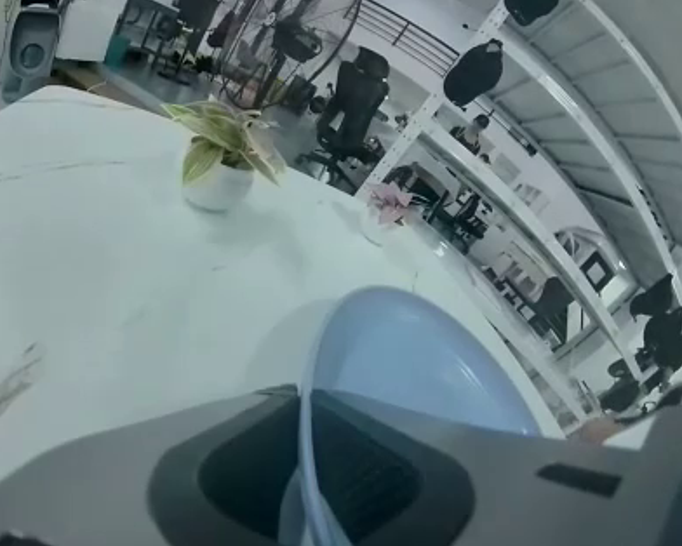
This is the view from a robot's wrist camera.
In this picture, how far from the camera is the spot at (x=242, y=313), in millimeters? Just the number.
141

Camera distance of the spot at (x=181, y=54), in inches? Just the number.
91.6

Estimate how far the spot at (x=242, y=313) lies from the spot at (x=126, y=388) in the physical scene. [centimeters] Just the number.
7.3

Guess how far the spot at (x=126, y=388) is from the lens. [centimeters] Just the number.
7.5

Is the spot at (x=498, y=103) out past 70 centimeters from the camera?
yes

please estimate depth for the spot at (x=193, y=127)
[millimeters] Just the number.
130

